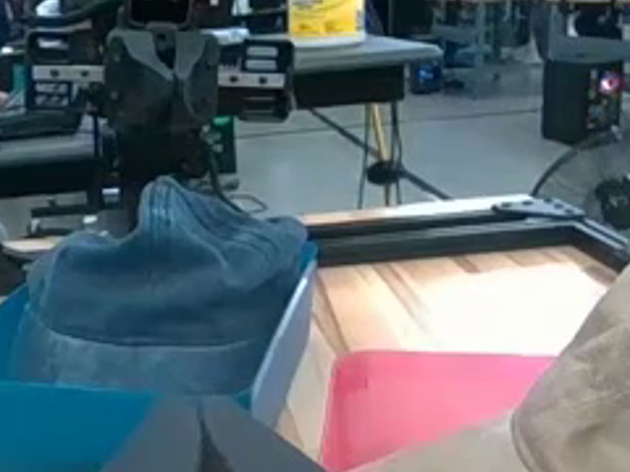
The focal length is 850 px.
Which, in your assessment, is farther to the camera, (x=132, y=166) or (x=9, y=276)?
(x=9, y=276)

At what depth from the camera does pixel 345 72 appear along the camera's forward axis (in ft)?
3.678

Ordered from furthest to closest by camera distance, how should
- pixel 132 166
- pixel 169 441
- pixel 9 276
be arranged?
pixel 9 276
pixel 132 166
pixel 169 441

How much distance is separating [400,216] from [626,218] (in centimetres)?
227.4

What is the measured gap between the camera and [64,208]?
43.42 inches

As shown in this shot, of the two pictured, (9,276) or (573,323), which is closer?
(573,323)

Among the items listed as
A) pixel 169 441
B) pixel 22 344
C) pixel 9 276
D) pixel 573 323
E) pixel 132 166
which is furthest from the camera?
pixel 9 276

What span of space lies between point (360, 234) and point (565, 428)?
0.518 metres

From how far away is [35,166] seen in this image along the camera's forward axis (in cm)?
106.8

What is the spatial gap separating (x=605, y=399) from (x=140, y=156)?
33.2cm

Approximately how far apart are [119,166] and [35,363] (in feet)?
0.484

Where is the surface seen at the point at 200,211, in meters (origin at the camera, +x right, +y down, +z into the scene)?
(-0.070, -0.015, 0.519)

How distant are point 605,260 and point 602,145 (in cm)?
249.1

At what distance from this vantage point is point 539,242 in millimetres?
829

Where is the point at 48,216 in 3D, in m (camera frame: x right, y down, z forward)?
(-0.353, -0.028, 1.095)

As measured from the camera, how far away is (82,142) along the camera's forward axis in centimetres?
110.2

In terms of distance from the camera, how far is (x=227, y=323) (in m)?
0.490

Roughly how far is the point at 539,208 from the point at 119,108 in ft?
1.581

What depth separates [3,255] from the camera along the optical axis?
740 mm

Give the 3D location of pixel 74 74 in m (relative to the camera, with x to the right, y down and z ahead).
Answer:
(-0.161, -0.109, 0.561)

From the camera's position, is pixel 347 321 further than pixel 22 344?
Yes

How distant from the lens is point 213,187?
1.865ft

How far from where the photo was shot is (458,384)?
439 mm
